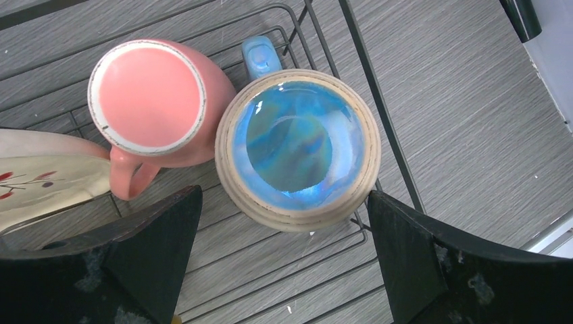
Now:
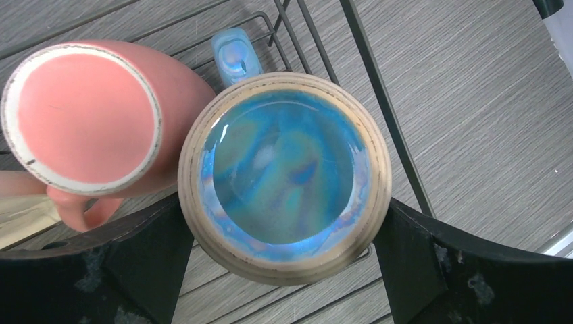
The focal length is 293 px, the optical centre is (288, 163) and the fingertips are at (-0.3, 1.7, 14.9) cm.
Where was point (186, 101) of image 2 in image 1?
[221, 91]
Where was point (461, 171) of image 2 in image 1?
[449, 172]
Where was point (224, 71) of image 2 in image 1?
[252, 68]
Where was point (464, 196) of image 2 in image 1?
[452, 195]
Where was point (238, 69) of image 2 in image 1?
[263, 67]
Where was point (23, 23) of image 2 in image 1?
[78, 29]
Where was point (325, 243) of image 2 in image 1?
[327, 198]
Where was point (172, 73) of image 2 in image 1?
[211, 69]
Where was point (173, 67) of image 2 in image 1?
[211, 64]
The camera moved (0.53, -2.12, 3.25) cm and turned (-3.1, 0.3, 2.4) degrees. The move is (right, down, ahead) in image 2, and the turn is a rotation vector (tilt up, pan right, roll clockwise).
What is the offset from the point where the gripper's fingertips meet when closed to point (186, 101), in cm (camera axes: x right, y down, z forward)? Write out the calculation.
Same point in image 1: (221, 91)
Lens distortion: small
With the camera's turn undone = (221, 91) rotated by (3.1, -0.3, -2.4) degrees = (215, 77)
Disparity in x = 215 - 186 = 29 px
Pixels from centre = 215 - 288 = -73 px
Depth = (focal length * move right - pixels from centre * move ahead) / disparity = (293 * 0.53 - (-73) * 3.25) / 29 = (155.29 - (-237.25)) / 29 = 392.54 / 29 = 13.5 cm
Right of the camera = (x - centre x) * depth / focal length = (186 - 288) * 13.5 / 293 = -4.7 cm
Down from the camera = (y - centre y) * depth / focal length = (101 - 163) * 13.5 / 293 = -2.9 cm
Offset = (right, down, depth) - fingertips = (-4.7, -2.9, 13.5) - (-0.3, 1.7, 14.9) = (-4.4, -4.6, -1.4) cm
If I closed now, would that point be between the fingertips? no
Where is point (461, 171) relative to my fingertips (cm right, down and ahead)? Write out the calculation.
Same point in image 1: (449, 172)
Lens distortion: small
With the camera's turn undone = (449, 172) rotated by (3.1, -0.3, -2.4) degrees = (447, 149)
Disparity in y = 149 - 171 = -22 px
Pixels from centre = 149 - 163 = -14 px
Depth = (focal length * move down - pixels from centre * move ahead) / disparity = (293 * (-2.12) - (-14) * 3.25) / (-22) = (-621.16 - (-45.5)) / (-22) = -575.66 / (-22) = 26.2 cm
Right of the camera ≈ 15.6 cm
Down from the camera ≈ 0.8 cm
Offset = (right, down, depth) - fingertips = (15.6, 0.8, 26.2) - (-0.3, 1.7, 14.9) = (15.9, -0.9, 11.3) cm
If I closed now, would that point be between the fingertips? no
